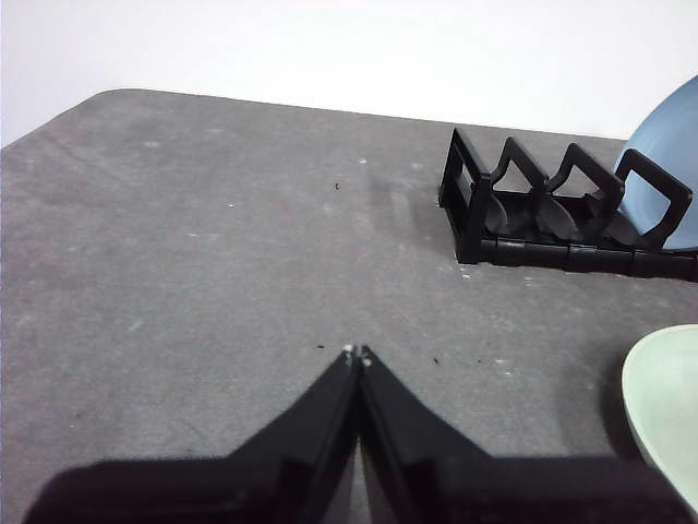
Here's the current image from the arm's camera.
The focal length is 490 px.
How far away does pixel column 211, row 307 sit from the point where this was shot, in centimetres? 33.1 centimetres
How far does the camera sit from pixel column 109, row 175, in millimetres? 481 millimetres
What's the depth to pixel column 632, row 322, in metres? 0.367 metres
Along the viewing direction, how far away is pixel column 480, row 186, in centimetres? 38.7 centimetres
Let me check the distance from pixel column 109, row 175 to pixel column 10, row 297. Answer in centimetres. 19.4 centimetres
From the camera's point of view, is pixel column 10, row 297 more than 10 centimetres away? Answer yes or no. Yes
